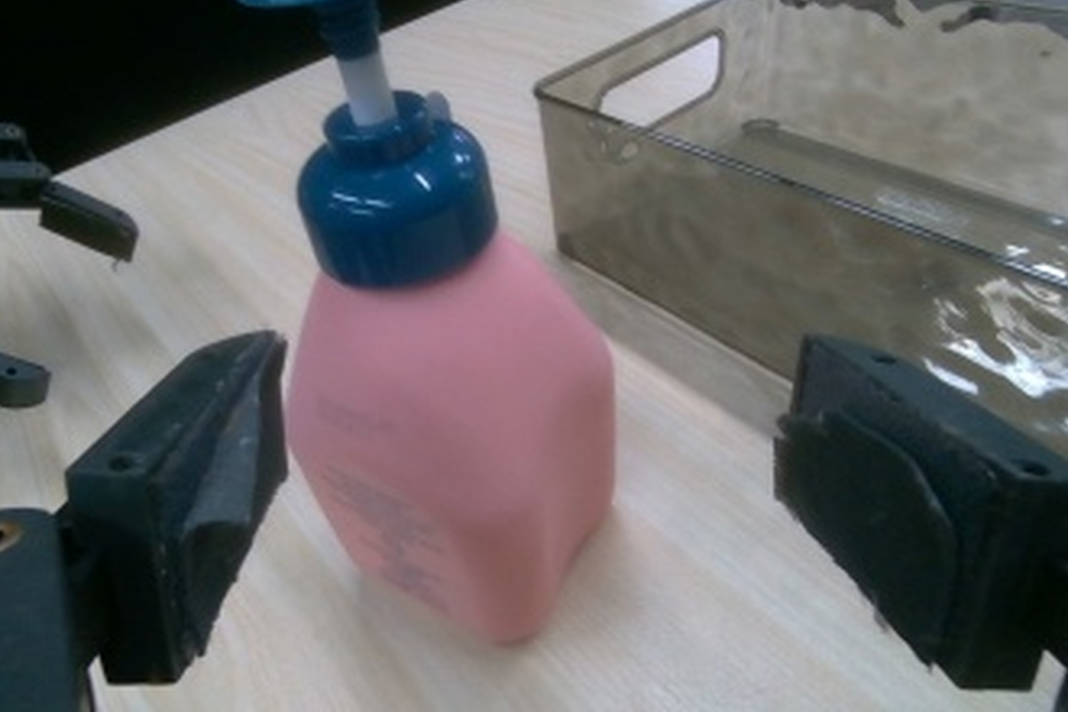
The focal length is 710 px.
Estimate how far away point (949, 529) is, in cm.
7.0
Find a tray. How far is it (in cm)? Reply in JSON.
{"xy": [852, 153], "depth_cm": 33.7}
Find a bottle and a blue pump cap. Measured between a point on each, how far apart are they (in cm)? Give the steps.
Bottle: at (451, 406), depth: about 14.1 cm
Blue pump cap: at (396, 189), depth: about 12.6 cm
Difference in the image plane: about 4.2 cm
Depth difference = 14.1 - 12.6 = 1.5 cm
Distance = sqrt(difference in the image plane^2 + depth difference^2) = sqrt(4.2^2 + 1.5^2) = 4.5 cm
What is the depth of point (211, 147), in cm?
46.7
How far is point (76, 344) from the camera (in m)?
0.331
